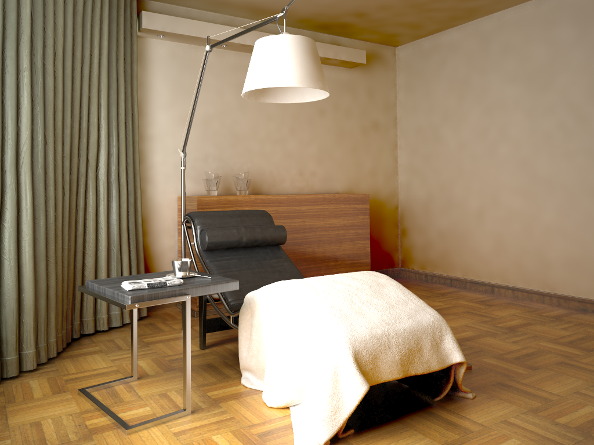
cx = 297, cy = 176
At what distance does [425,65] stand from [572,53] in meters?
1.52

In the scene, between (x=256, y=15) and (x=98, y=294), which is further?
(x=256, y=15)

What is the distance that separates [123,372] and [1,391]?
0.54 meters

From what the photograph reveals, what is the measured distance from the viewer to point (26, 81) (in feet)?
8.79

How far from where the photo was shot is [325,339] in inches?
77.5

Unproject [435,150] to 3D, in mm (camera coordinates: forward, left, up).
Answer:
(5078, -1371, 253)

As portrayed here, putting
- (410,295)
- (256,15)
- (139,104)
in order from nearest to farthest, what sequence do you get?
(410,295) < (139,104) < (256,15)

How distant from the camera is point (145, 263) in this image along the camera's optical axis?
4.03 m

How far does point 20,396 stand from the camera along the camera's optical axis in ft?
7.68

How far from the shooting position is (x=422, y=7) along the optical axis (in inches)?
171

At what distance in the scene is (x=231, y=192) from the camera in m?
4.45

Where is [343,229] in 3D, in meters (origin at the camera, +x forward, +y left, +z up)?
(4.54, -0.41, -0.47)

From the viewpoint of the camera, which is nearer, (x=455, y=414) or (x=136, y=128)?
(x=455, y=414)

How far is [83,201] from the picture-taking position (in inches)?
128

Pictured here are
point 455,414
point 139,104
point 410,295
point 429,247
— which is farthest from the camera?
point 429,247

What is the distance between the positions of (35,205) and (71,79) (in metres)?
0.81

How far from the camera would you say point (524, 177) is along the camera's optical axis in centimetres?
426

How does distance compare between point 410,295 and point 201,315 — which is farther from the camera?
point 201,315

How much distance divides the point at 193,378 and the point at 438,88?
3.67m

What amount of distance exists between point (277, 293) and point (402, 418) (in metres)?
0.72

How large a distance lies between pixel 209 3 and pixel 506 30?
2538 mm

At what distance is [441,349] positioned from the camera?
2134 millimetres

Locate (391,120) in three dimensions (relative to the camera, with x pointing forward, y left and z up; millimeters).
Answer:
(5484, -1015, 596)
